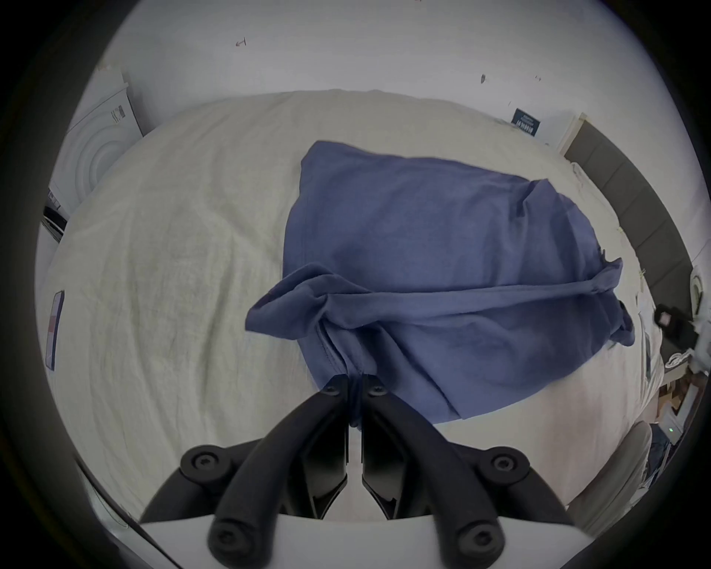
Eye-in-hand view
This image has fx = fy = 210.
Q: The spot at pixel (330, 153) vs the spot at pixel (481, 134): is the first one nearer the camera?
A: Yes
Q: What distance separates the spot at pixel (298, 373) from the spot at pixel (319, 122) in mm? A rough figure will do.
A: 438 millimetres
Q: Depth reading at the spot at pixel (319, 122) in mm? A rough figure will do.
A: 334 millimetres
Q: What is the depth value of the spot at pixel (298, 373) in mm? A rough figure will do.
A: 144 millimetres
